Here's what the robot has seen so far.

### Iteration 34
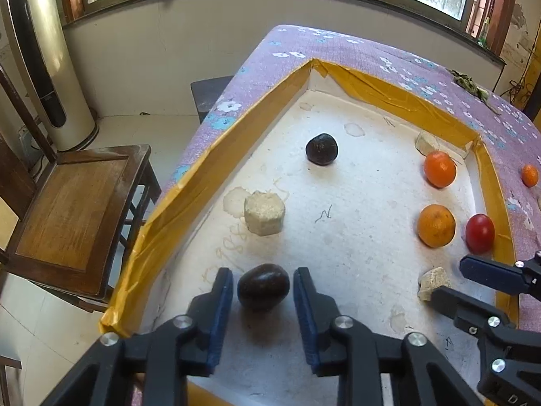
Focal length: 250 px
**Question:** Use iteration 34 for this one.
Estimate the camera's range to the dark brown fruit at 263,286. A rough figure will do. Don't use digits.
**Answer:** one hundred eleven millimetres


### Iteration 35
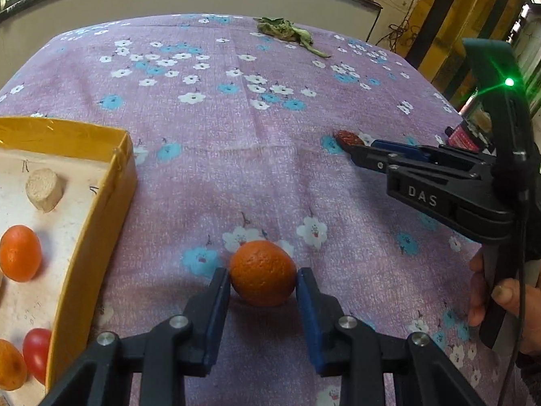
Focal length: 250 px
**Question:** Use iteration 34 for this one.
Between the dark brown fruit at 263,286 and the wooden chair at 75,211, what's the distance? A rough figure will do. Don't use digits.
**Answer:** six hundred seven millimetres

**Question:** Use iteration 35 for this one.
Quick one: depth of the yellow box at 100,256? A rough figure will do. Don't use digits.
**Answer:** one hundred twelve millimetres

